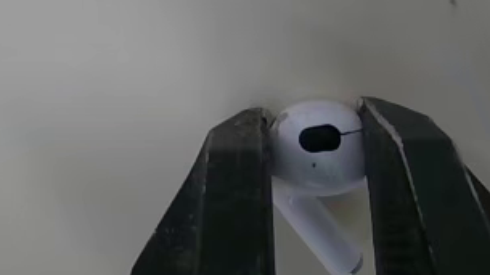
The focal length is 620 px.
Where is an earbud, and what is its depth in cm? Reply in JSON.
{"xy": [317, 143], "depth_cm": 9.6}
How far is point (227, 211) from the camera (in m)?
0.071
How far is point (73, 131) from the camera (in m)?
0.105
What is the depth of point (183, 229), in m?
0.070
